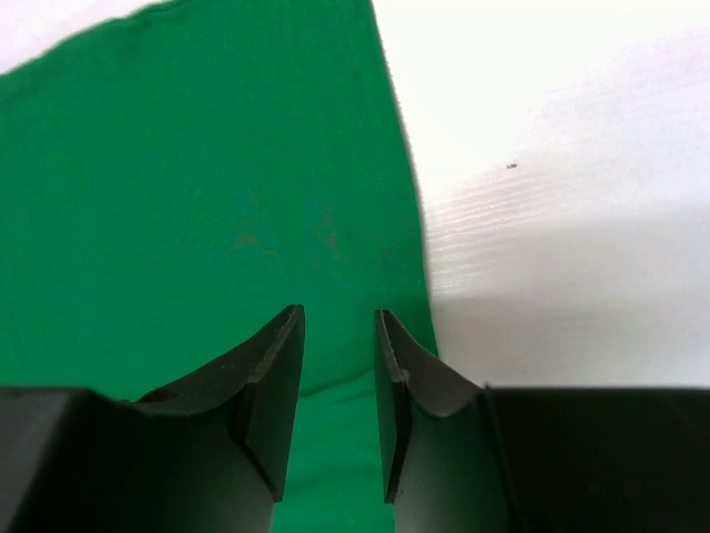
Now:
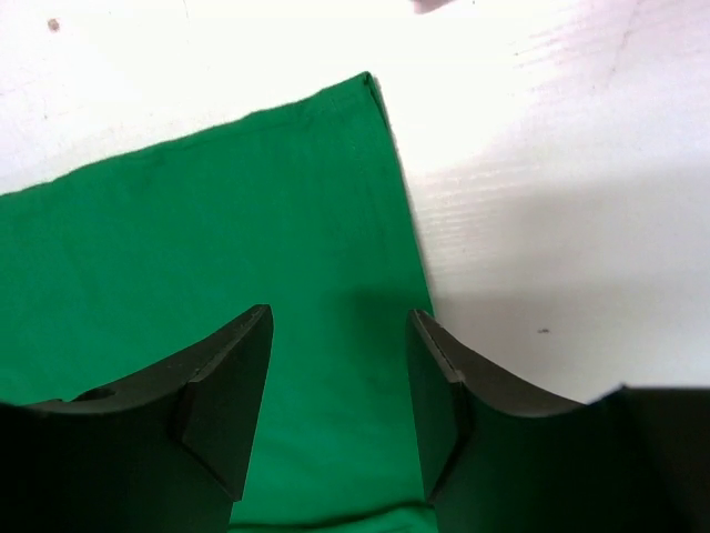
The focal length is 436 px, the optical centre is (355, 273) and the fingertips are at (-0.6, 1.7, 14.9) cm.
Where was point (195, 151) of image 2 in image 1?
[179, 10]
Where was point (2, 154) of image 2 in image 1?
out of view
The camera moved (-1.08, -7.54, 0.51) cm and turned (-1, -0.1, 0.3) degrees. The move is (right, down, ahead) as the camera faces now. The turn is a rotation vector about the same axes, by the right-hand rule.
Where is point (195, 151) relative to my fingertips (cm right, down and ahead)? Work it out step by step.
Match in image 1: (179, 10)
Lens distortion: small
With the camera's turn undone = (179, 10) rotated by (1, 0.1, -0.3) degrees = (177, 1)
Shift in y = 1 - 151 = -150 px
Pixels from centre = 1 - 273 = -272 px
Depth = (focal length * move down - pixels from centre * move ahead) / shift = (436 * (-7.54) - (-272) * 0.51) / (-150) = (-3287.44 - (-138.72)) / (-150) = -3148.72 / (-150) = 21.0 cm
Right of the camera = (x - centre x) * depth / focal length = (195 - 355) * 21.0 / 436 = -7.7 cm
Down from the camera = (y - centre y) * depth / focal length = (151 - 273) * 21.0 / 436 = -5.9 cm
Offset = (right, down, depth) - fingertips = (-7.7, -5.9, 21.0) - (-0.6, 1.7, 14.9) = (-7.1, -7.6, 6.1) cm
Would closing now pinch that exact spot? no
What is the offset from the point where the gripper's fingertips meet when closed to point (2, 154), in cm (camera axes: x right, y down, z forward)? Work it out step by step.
Match in image 1: out of view, so can't triangulate
Depth: about 24.1 cm
Right of the camera: about -19.8 cm
Down from the camera: about -6.6 cm
Offset = (right, down, depth) - fingertips = (-19.8, -6.6, 24.1) - (-0.6, 1.7, 14.9) = (-19.2, -8.3, 9.2) cm
Would closing now pinch that exact spot? no
